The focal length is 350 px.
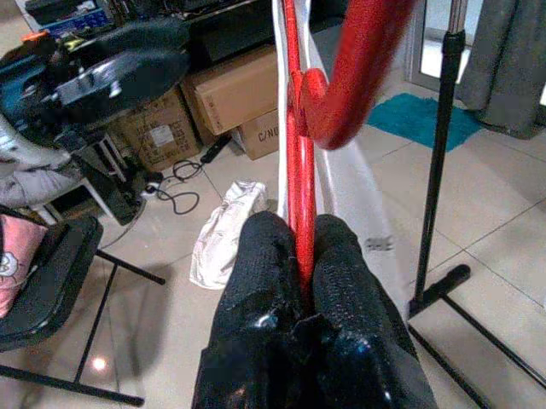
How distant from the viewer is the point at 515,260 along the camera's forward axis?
950mm

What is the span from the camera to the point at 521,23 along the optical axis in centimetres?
106.7

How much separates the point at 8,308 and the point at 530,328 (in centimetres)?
124.4

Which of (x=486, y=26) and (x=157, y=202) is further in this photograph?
(x=157, y=202)

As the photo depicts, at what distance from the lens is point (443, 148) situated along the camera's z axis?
0.640 meters

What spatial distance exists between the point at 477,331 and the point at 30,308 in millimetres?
1075

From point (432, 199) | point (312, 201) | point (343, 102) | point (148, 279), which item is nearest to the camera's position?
point (343, 102)

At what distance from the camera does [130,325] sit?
3.550ft

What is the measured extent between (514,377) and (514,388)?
0.079ft

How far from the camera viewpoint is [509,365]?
2.563 ft

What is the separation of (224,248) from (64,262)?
1.506ft

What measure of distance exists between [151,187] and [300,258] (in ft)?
5.600

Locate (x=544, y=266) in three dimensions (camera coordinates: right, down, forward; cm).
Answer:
(72.6, 17.5, 92.0)

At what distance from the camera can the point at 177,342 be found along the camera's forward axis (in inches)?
38.86

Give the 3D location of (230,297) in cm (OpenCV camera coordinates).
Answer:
(-0.8, 1.8, 6.5)

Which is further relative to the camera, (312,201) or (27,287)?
(27,287)

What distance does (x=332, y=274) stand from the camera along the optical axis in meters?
0.067

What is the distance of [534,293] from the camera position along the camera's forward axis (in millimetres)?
879

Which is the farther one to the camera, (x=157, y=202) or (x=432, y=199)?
(x=157, y=202)

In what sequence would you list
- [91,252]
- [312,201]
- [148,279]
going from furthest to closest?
[148,279] > [91,252] > [312,201]

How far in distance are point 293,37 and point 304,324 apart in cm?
9.6

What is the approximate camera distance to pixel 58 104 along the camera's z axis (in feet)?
0.569

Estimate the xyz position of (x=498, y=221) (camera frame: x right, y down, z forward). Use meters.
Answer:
(0.690, 0.061, 1.052)
